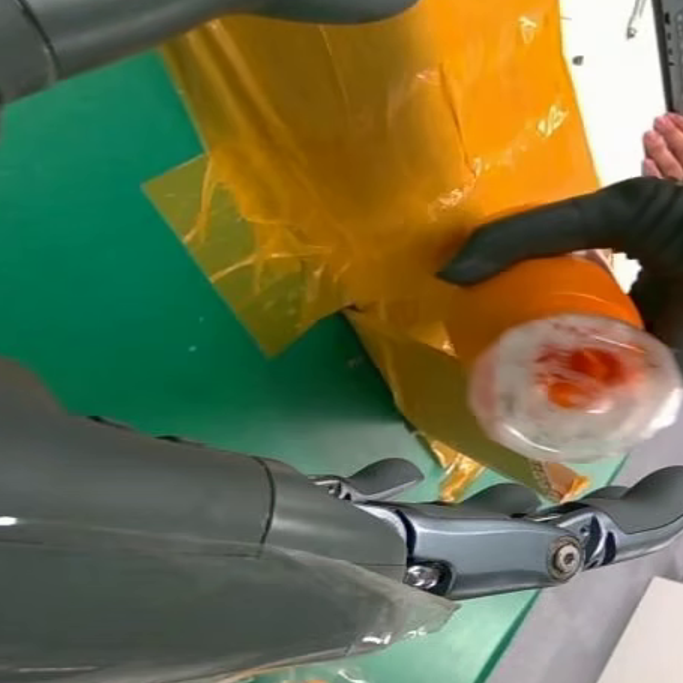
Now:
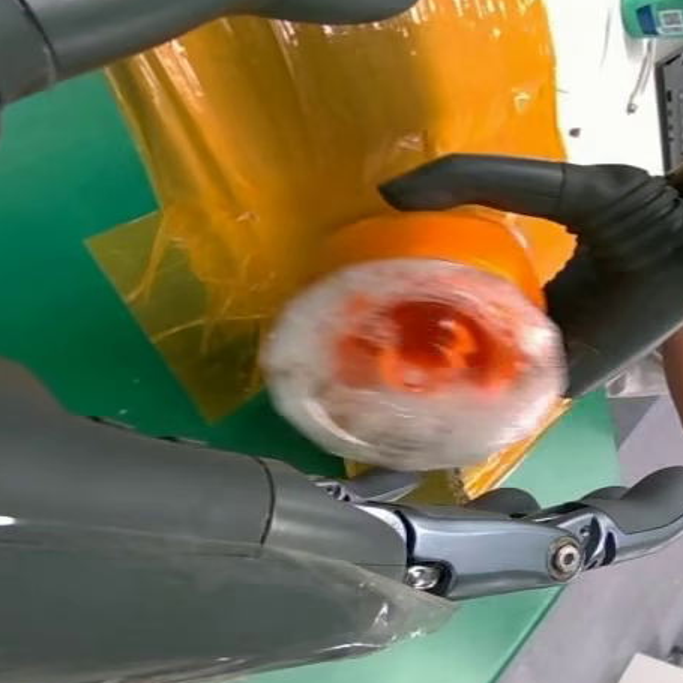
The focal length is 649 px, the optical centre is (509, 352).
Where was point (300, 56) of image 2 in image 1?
out of view
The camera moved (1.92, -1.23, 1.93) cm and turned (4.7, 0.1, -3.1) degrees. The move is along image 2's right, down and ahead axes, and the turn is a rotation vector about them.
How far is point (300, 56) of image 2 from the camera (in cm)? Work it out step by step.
Same point in image 1: out of view, so can't triangulate
Estimated depth ~ 32.5 cm
